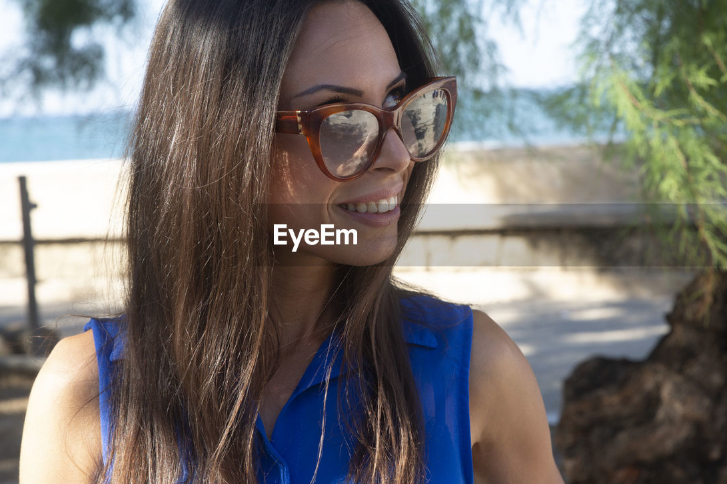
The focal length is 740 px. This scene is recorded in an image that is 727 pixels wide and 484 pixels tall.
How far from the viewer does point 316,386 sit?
3.69ft

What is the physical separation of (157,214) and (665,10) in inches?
64.7

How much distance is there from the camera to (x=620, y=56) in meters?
2.14

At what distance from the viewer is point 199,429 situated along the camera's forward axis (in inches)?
42.7

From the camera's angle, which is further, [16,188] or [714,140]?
[16,188]

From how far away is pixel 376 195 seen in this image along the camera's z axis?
3.58ft

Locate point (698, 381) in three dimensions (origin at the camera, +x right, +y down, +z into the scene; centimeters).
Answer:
(102, 43, 225)

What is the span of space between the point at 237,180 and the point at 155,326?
0.91 feet

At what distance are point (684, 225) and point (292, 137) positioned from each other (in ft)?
4.70

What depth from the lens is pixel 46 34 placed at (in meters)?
2.93

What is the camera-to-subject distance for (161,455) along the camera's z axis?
3.49 feet

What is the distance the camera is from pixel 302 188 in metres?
1.09

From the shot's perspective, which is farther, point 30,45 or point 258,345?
point 30,45

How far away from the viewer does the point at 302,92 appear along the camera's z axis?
1.03 meters

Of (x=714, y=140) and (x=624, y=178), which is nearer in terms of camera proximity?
(x=714, y=140)

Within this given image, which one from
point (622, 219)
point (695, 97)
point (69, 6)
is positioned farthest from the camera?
point (622, 219)

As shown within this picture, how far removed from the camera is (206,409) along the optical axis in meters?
1.09

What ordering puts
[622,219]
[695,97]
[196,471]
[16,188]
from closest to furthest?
1. [196,471]
2. [695,97]
3. [622,219]
4. [16,188]

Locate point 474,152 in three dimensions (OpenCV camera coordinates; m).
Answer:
(0.65, -0.53, 4.35)

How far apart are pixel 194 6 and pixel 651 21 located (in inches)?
61.1

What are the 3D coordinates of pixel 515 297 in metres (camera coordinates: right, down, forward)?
(1.17, 0.43, 5.72)

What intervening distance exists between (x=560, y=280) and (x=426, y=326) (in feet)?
17.2

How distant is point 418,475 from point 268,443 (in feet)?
0.72
